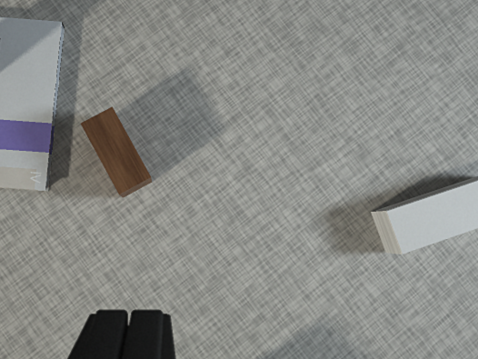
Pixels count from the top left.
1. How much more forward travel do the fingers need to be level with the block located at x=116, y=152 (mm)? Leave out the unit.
209
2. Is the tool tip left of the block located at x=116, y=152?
No.
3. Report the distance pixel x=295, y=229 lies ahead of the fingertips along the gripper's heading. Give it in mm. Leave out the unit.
228
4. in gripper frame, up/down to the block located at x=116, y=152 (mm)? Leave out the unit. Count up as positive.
+12
